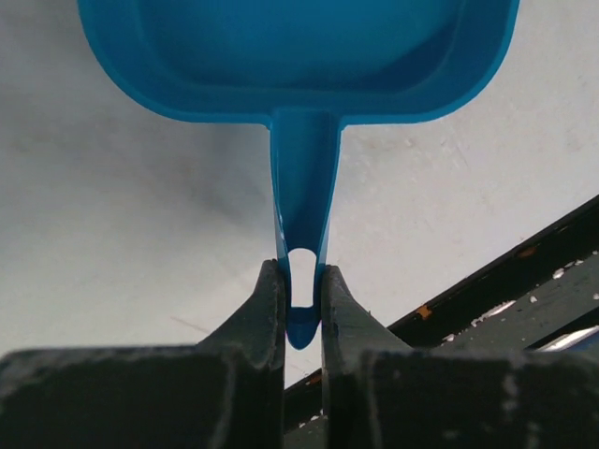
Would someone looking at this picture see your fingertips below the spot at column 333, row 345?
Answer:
No.
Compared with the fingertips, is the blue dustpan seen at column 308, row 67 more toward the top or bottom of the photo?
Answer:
The blue dustpan seen at column 308, row 67 is closer to the top edge than the fingertips.
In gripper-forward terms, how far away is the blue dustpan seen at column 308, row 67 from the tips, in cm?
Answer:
Around 4.0 cm to go.
